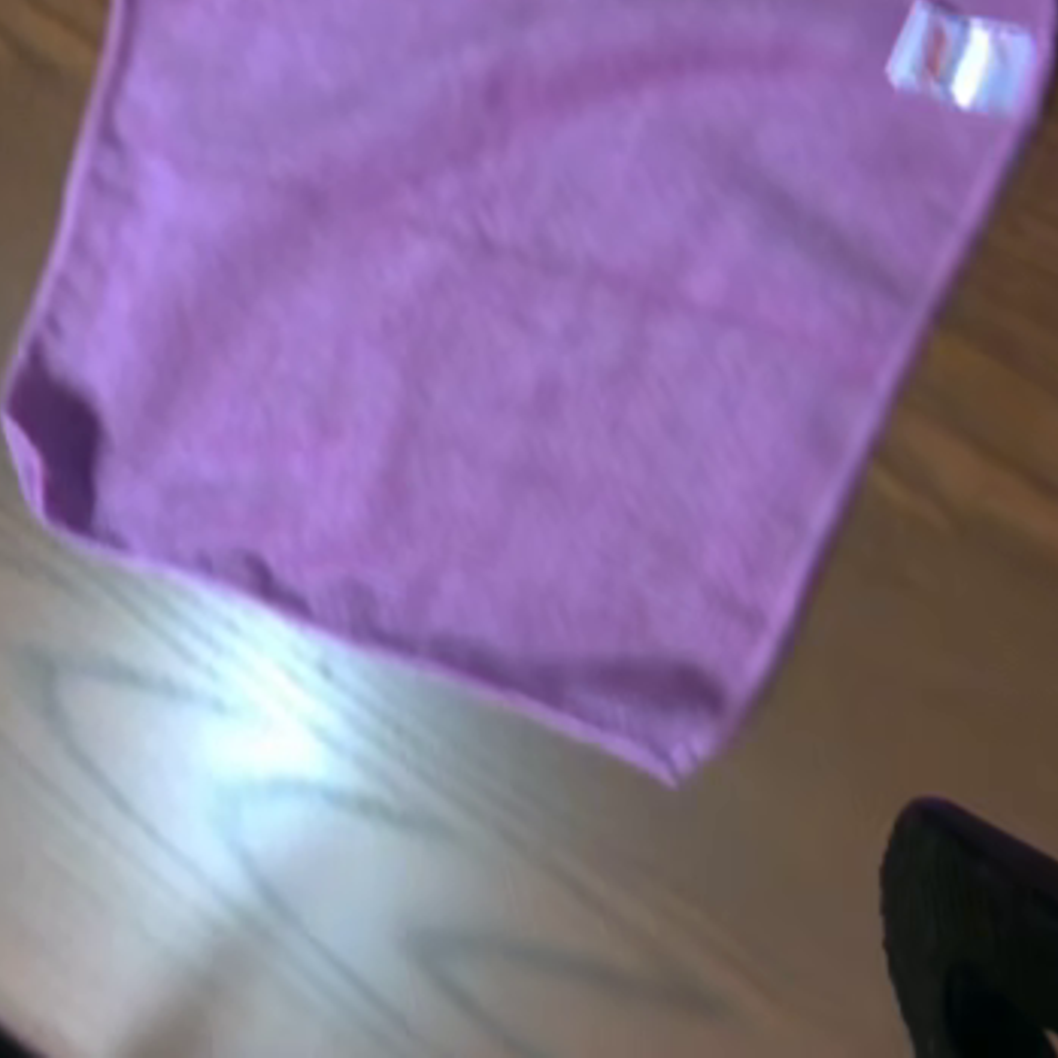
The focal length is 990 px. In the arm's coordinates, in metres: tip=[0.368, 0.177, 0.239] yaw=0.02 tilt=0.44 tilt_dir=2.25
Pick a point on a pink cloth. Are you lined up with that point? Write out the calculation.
Pink cloth: pixel (516, 225)
Where the gripper would land: (602, 550)
Error right in the image ≈ -0.031 m
Error up in the image ≈ 0.109 m
Image right, in the arm's axes = (cos(yaw), sin(yaw)) = (cos(0.02), sin(0.02)) = (1.000, 0.020)
Image up, in the arm's axes = (-sin(yaw), cos(yaw)) = (-0.020, 1.000)
Move = error right × image right + error up × image up = -0.031 × (1.000, 0.020) + 0.109 × (-0.020, 1.000) = (-0.033, 0.108) m
Goal = tip + move = (0.368, 0.177) + (-0.033, 0.108) = (0.335, 0.285) m
Distance to move = √((-0.033)² + 0.108²) = 0.113 m
Lined up (within 0.02 m)? 0.113 ≥ 0.02, so no
